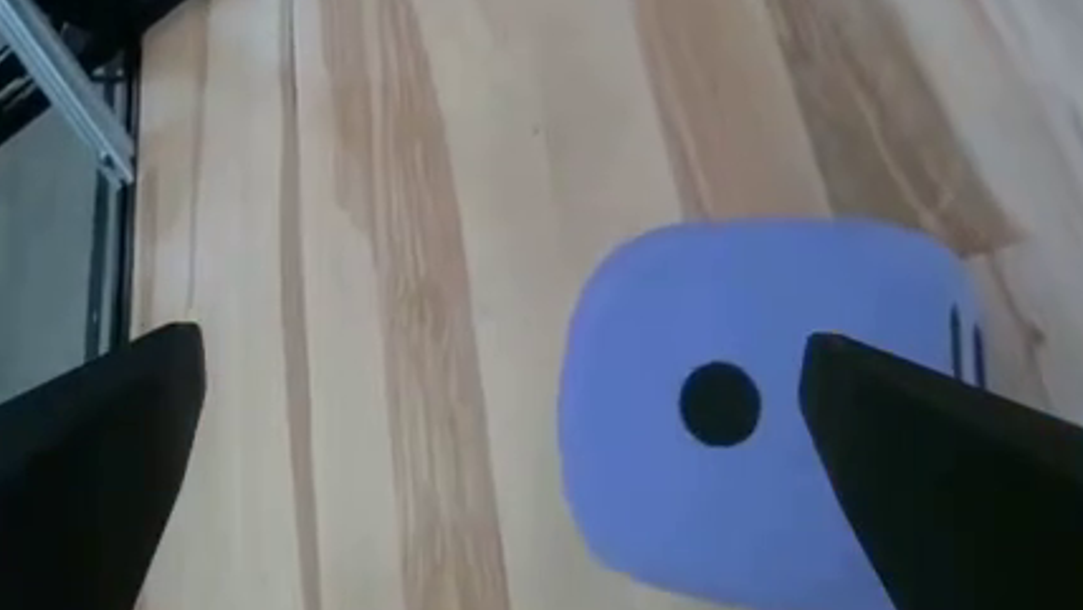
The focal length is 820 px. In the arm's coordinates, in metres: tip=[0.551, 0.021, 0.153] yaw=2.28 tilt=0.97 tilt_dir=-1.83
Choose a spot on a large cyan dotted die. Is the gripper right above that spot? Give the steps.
Large cyan dotted die: pixel (694, 482)
Going straight down, the gripper lands at: (721, 426)
Offset right in the picture ≈ -0.008 m
Offset up in the picture ≈ -0.011 m
Picture right, in the arm's axes = (cos(yaw), sin(yaw)) = (cos(2.28), sin(2.28)) = (-0.651, 0.759)
Picture up, in the arm's axes = (-sin(yaw), cos(yaw)) = (-0.759, -0.651)
Move = offset right × picture right + offset up × picture up = -0.008 × (-0.651, 0.759) + (-0.011) × (-0.759, -0.651) = (0.014, 0.001) m
Goal = tip + move = (0.551, 0.021) + (0.014, 0.001) = (0.565, 0.022) m
Distance to move = √(0.014² + 0.001²) = 0.014 m
Lined up (within 0.02 m)? 0.014 < 0.02, so yes
